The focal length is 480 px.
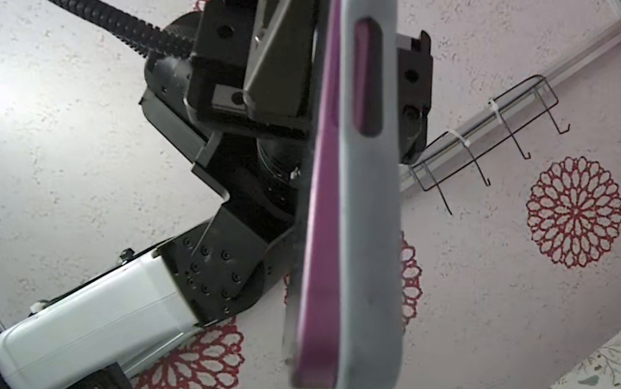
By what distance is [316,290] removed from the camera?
7.9cm

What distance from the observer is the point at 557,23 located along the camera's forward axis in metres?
0.698

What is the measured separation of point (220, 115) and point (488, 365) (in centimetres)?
66.6

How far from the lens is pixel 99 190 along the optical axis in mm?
755

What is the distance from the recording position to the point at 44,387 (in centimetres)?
41.6

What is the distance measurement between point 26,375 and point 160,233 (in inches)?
13.60

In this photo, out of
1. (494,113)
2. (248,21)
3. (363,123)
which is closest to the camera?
(363,123)

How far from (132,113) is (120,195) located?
109 mm

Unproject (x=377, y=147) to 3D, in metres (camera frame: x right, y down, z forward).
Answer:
(0.012, -0.008, 0.083)

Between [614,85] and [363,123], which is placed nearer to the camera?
[363,123]

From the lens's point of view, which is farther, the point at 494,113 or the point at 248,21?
the point at 494,113

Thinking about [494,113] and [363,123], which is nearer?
[363,123]

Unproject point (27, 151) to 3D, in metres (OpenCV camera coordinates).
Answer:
(-0.362, -0.053, 0.761)

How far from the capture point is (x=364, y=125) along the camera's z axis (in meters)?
0.084

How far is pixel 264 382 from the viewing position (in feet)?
2.450

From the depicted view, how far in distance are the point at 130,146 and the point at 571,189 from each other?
665 mm

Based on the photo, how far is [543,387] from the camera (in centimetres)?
71.5

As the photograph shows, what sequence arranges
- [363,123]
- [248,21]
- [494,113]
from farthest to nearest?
1. [494,113]
2. [248,21]
3. [363,123]

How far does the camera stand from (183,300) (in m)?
0.338

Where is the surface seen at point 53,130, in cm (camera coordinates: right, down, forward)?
(-33.0, -8.1, 75.7)

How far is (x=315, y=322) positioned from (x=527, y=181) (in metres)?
0.723

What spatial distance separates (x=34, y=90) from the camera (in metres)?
0.758
